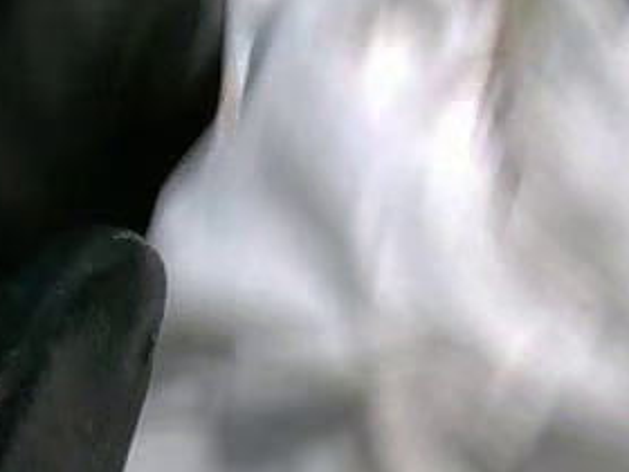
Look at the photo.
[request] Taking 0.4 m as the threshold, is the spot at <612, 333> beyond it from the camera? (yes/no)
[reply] no
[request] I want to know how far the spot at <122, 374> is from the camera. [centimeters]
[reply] 9.4
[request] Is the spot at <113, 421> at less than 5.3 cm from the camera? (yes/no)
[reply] no
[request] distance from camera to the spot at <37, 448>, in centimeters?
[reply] 7.0
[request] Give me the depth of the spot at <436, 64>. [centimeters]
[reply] 27.2
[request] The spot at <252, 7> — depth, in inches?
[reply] 11.8
